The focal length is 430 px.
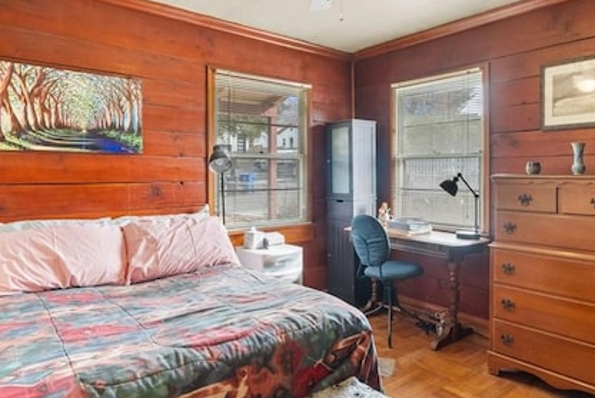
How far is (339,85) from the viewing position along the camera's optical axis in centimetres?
426

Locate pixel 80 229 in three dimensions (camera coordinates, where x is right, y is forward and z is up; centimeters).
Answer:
(-120, 262, -16)

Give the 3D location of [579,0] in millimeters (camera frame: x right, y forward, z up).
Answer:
(1858, 2512, 1303)

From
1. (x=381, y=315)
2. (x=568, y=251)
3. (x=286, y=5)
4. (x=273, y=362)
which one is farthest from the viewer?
(x=381, y=315)

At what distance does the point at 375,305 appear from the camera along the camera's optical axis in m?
3.97

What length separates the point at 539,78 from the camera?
2.78 metres

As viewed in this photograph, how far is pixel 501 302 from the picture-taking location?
2.62 m

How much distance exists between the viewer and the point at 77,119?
299 centimetres

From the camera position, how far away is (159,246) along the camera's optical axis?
270 cm

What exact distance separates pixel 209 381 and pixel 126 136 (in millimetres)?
2127

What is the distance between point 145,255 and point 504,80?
2.73m

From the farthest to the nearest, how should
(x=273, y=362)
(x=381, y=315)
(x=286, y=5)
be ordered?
1. (x=381, y=315)
2. (x=286, y=5)
3. (x=273, y=362)

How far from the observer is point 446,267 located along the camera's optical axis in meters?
3.52

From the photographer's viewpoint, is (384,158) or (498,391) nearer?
(498,391)

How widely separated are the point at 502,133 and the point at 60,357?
2932 millimetres

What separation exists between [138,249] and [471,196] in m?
2.45

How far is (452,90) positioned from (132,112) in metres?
2.50

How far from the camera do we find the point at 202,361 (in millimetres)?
1546

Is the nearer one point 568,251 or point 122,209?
point 568,251

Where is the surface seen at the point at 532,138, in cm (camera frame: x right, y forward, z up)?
(169, 286, 43)

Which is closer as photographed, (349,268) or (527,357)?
(527,357)

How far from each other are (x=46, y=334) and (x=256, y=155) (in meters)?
2.32

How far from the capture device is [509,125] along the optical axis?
300 centimetres
